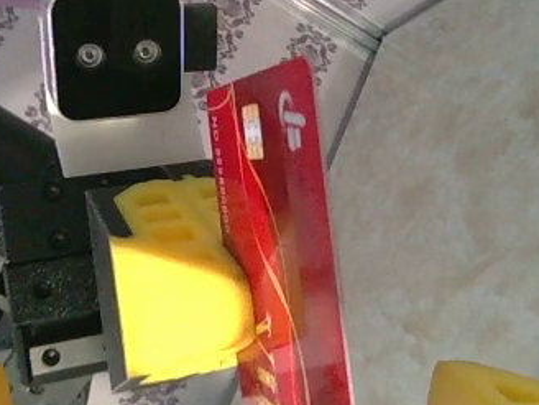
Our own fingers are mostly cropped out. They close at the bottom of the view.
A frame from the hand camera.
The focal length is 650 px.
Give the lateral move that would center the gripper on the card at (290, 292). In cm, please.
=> right by 1.3
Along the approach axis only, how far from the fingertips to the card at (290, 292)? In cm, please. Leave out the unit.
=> 2.7
